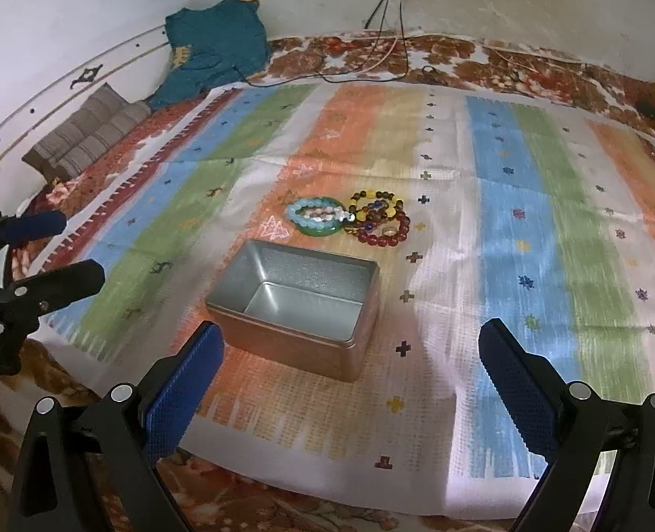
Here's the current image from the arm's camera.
the spot at (448,170) to the metal tin at pixel (299,309) straight line (centimeters): 31.8
the spot at (276,174) / the spot at (362,43) distance (centimeters): 75.4
range delta the spot at (448,170) minus the metal tin at pixel (299,309) (centimeters): 12.3
Distance (the spot at (263,294), the spot at (198,9)) (centimeters): 140.8
the spot at (345,66) to the spot at (161,116) straight line (centimeters): 56.8
